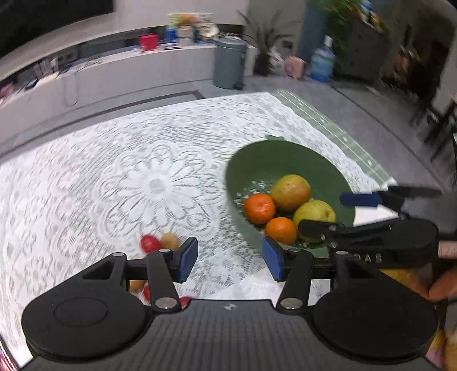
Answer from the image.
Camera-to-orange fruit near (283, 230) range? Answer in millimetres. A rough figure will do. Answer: 278
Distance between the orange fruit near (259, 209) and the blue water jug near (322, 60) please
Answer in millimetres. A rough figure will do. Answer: 2438
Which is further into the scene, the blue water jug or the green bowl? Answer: blue water jug
